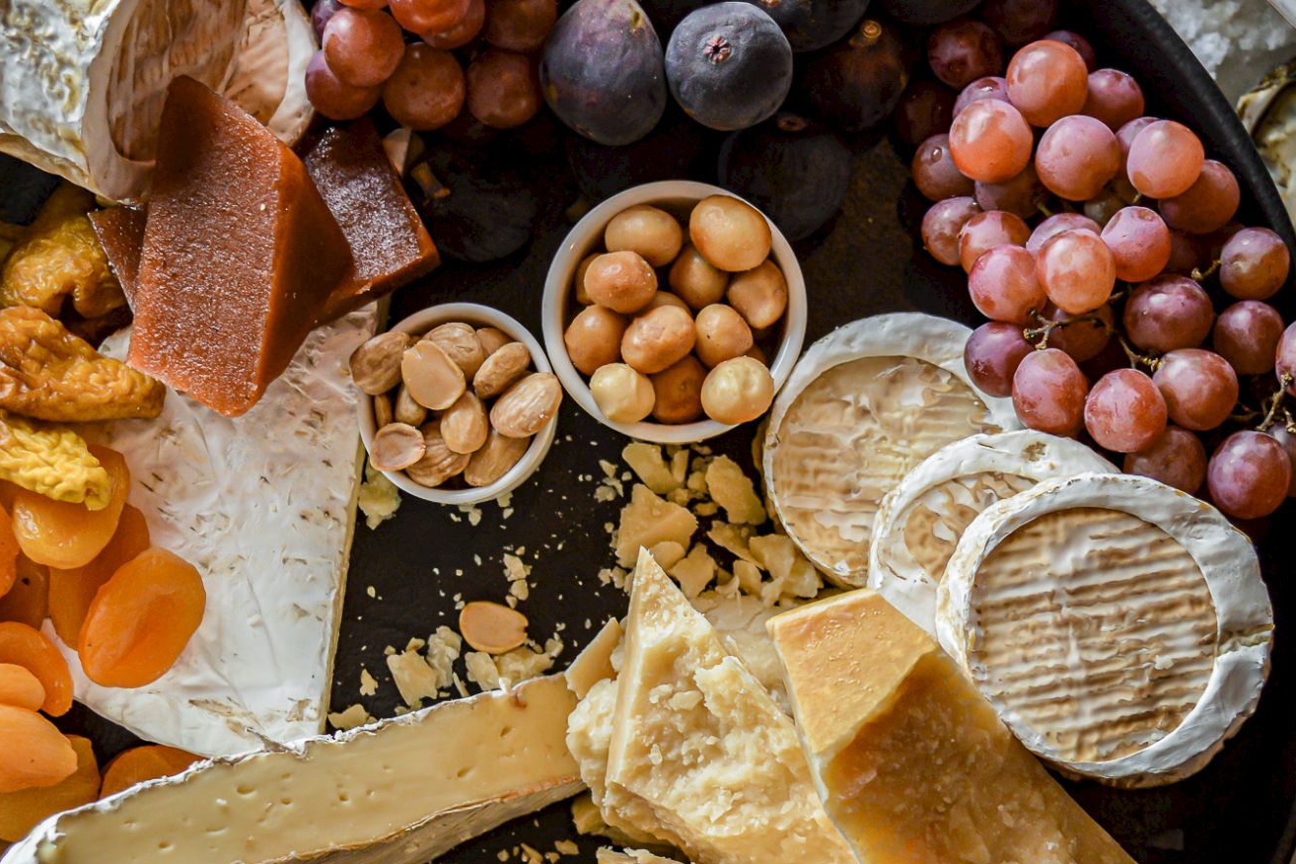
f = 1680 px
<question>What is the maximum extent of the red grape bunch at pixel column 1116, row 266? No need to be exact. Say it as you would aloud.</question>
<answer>six inches</answer>
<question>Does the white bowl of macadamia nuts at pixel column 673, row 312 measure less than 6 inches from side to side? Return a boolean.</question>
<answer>true</answer>
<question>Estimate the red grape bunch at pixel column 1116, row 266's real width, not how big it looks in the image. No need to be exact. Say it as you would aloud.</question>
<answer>three inches</answer>
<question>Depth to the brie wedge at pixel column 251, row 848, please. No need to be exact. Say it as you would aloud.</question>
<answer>sixteen inches</answer>
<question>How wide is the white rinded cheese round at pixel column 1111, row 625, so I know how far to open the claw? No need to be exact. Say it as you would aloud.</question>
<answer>three inches</answer>
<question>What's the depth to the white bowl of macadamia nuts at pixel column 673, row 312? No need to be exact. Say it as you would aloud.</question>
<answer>seventeen inches</answer>
